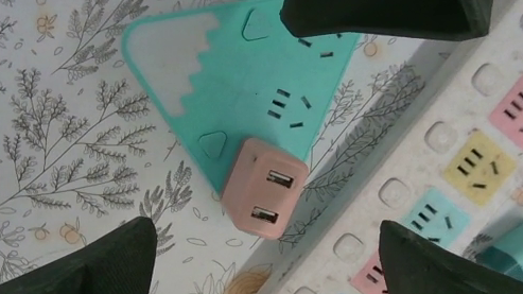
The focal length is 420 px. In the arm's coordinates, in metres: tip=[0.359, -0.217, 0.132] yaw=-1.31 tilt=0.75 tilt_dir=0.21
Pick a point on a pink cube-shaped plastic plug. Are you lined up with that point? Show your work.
Pink cube-shaped plastic plug: at (264, 188)
Going straight down, the gripper lands at: (262, 205)
Offset right in the image ~ 0.001 m
Offset up in the image ~ 0.008 m
Image right, in the arm's axes = (cos(yaw), sin(yaw)) = (cos(-1.31), sin(-1.31)) = (0.258, -0.966)
Image up, in the arm's axes = (-sin(yaw), cos(yaw)) = (0.966, 0.258)
Move = offset right * image right + offset up * image up = 0.001 * (0.258, -0.966) + 0.008 * (0.966, 0.258) = (0.008, 0.001) m
Goal = tip + move = (0.359, -0.217) + (0.008, 0.001) = (0.367, -0.216) m
Distance to move = sqrt(0.008**2 + 0.001**2) = 0.008 m
Lined up (within 0.02 m)? 0.008 < 0.02, so yes
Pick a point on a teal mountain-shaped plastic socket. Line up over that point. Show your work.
Teal mountain-shaped plastic socket: at (224, 79)
Going straight down, the gripper lands at: (262, 205)
Offset right in the image ~ -0.019 m
Offset up in the image ~ 0.061 m
Image right, in the arm's axes = (cos(yaw), sin(yaw)) = (cos(-1.31), sin(-1.31)) = (0.258, -0.966)
Image up, in the arm's axes = (-sin(yaw), cos(yaw)) = (0.966, 0.258)
Move = offset right * image right + offset up * image up = -0.019 * (0.258, -0.966) + 0.061 * (0.966, 0.258) = (0.054, 0.034) m
Goal = tip + move = (0.359, -0.217) + (0.054, 0.034) = (0.413, -0.183) m
Distance to move = sqrt(0.054**2 + 0.034**2) = 0.064 m
Lined up before the move (within 0.02 m)? 0.064 >= 0.02, so no
